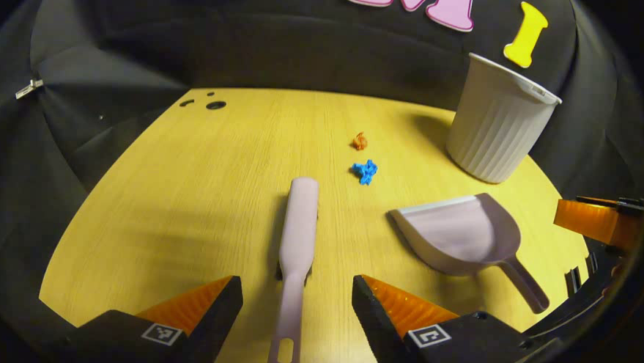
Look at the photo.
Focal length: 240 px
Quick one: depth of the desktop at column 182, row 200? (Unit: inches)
roughly 11.7 inches
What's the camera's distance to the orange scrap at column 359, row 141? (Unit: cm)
roughly 44.7 centimetres
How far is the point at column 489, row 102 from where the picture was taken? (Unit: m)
roughly 0.292 metres
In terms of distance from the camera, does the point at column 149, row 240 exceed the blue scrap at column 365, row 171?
no
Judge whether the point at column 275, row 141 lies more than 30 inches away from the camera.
no
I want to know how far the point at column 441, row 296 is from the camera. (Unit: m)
roughly 0.228 metres
